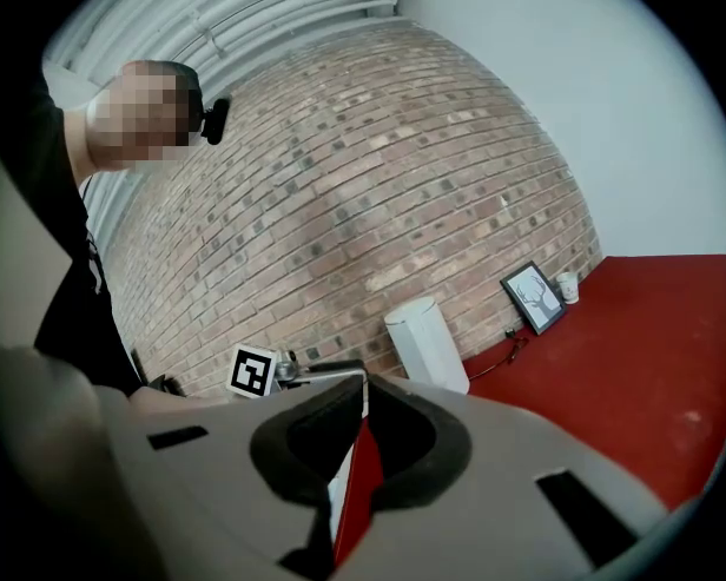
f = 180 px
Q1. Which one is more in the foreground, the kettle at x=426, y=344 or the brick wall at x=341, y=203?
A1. The kettle is closest.

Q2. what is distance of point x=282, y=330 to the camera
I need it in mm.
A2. I'd say 558 millimeters.

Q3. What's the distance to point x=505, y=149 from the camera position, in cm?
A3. 44.9 centimeters or so.

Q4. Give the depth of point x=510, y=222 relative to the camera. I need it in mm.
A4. Estimated at 472 millimeters.

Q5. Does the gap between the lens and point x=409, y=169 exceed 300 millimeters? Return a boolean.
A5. True

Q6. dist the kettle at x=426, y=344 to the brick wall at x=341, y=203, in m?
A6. Just about 0.462 meters.

